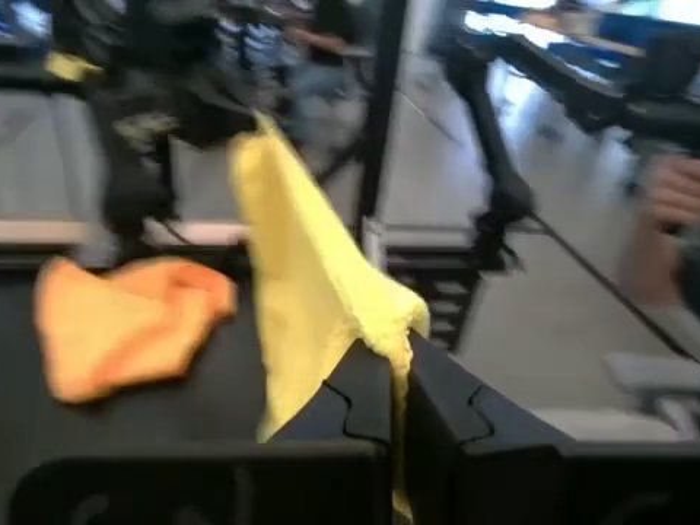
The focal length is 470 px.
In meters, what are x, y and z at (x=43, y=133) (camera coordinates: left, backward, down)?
(2.320, -3.524, -0.975)

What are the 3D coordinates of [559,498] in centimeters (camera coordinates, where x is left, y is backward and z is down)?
(-1.7, -3.7, 1.9)

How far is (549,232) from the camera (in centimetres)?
295.6

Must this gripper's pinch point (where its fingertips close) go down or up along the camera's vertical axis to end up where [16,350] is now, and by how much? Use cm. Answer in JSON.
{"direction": "down", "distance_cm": 8.9}

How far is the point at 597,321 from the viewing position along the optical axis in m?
2.221

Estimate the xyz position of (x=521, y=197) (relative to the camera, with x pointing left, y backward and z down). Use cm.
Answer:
(-28.4, -78.5, -10.8)

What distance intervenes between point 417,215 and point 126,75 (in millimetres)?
2478

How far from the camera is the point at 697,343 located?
218.6 cm

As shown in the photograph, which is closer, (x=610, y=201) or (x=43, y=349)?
(x=43, y=349)

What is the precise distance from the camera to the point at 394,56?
2.077 ft

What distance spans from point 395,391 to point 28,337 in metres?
0.660

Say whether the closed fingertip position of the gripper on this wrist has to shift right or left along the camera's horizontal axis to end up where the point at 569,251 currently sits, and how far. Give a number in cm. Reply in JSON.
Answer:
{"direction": "right", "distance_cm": 128.3}

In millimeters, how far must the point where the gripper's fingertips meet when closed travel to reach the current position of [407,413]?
26

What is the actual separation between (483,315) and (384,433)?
2194mm

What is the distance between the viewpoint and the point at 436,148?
12.992 ft

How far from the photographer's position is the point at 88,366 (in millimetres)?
529

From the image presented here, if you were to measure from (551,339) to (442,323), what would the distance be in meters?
1.409

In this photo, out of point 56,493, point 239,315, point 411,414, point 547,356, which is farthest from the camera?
point 547,356

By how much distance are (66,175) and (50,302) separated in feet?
9.363

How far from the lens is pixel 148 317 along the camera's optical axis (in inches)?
23.50

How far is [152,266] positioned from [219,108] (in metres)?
0.360

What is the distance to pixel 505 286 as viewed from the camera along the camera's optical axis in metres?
2.381

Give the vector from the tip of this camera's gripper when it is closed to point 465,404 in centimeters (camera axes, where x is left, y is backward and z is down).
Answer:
(-0.7, 4.2, 0.0)

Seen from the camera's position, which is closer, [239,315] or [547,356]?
[239,315]

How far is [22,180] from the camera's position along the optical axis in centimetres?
289.2

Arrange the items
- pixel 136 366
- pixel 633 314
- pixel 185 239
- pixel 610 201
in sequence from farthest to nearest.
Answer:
1. pixel 610 201
2. pixel 633 314
3. pixel 185 239
4. pixel 136 366

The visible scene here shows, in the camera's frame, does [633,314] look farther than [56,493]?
Yes
